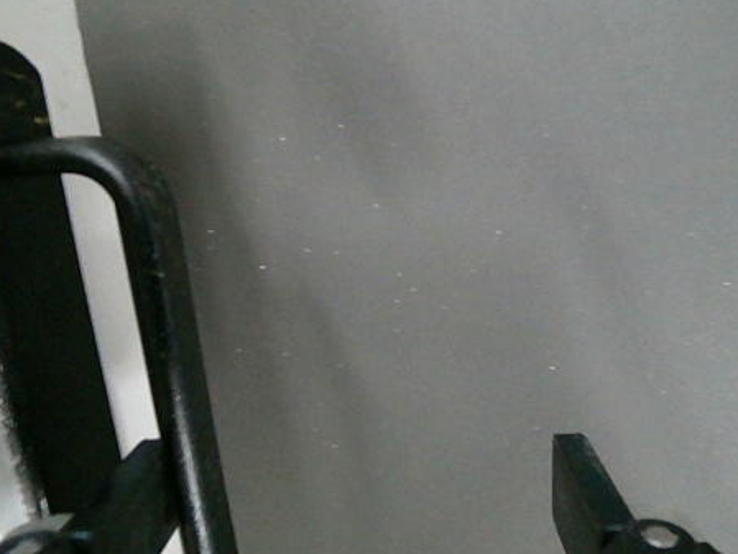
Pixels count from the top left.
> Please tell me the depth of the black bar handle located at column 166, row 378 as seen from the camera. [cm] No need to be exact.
Roughly 14 centimeters.
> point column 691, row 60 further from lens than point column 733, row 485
no
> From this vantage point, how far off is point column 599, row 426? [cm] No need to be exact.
Depth: 29 centimeters.
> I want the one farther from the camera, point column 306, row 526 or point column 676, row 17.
It's point column 306, row 526.
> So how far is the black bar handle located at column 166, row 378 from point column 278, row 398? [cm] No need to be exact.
Roughly 19 centimeters.
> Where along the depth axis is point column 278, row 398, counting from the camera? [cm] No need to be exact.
Roughly 32 centimeters.
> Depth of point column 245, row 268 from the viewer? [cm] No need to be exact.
It's 30 centimeters away.
